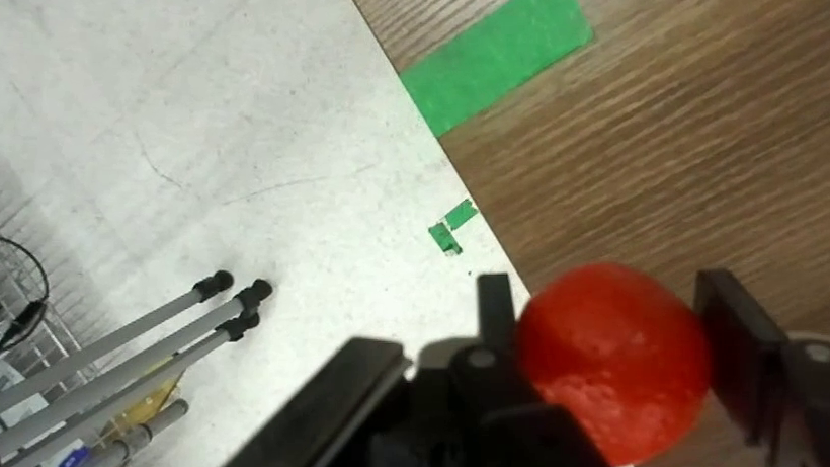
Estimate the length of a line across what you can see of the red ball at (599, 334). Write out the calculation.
True size ~ 4.2 cm
Edge pixels: (549, 284), (691, 428)
Apparent size = sqrt((691 - 549)**2 + (428 - 284)**2) = 202 px
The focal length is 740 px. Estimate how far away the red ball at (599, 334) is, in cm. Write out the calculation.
Distance from the camera = focal length * true size / apparent size = 740 * 4.2 / 202 = 15.4 cm
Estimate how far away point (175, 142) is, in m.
0.982
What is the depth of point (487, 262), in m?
0.913
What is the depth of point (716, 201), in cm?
22.3
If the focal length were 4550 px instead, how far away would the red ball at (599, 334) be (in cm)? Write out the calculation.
Distance from the camera = focal length * true size / apparent size = 4550 * 4.2 / 202 = 94.6 cm
